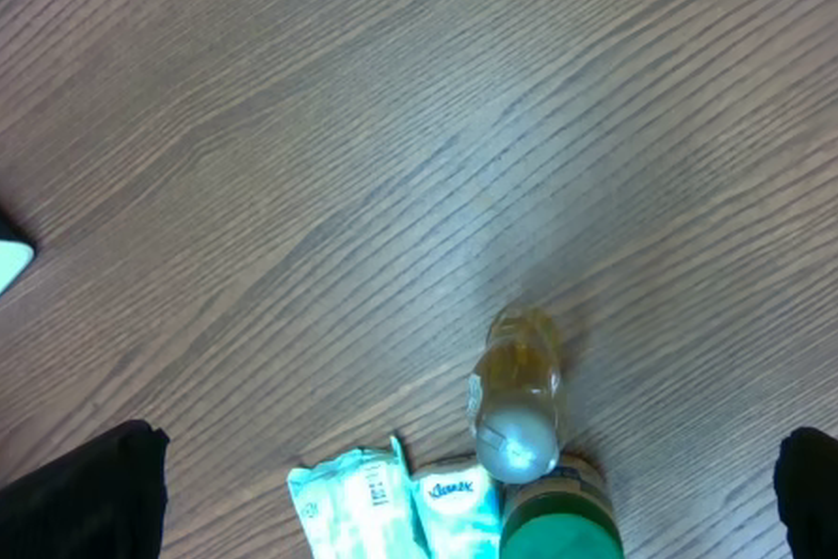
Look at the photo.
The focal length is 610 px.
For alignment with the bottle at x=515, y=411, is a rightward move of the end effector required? yes
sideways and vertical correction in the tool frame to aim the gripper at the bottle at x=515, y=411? right: 1.0 centimetres, then down: 8.6 centimetres
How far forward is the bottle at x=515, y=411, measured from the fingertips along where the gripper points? 11.0 centimetres
